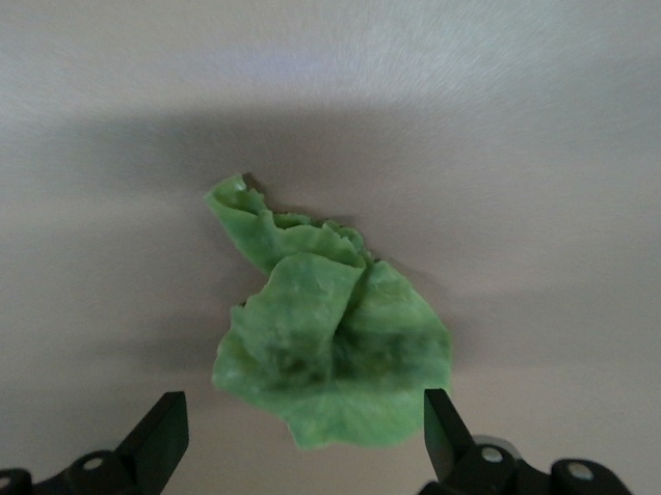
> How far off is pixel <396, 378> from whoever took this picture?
Around 0.166 m.
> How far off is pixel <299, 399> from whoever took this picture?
Around 0.165 m.
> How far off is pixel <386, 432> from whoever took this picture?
Around 0.174 m.
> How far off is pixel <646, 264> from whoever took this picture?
Around 0.153 m.
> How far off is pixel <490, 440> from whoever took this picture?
Around 0.185 m.
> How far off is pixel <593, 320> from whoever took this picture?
Around 0.162 m.
